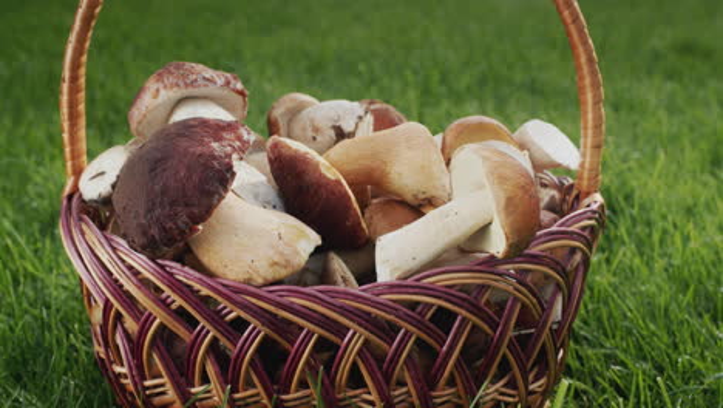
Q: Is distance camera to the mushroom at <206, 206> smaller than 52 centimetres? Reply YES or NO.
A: NO
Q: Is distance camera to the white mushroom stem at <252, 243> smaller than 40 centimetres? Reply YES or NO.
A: NO
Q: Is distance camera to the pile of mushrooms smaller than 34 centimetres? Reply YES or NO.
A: NO
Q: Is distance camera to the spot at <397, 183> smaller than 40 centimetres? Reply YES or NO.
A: NO
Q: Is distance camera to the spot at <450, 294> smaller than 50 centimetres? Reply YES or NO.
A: NO
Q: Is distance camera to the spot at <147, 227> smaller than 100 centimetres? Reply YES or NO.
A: YES
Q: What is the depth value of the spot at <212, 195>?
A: Maybe 71.4 centimetres.
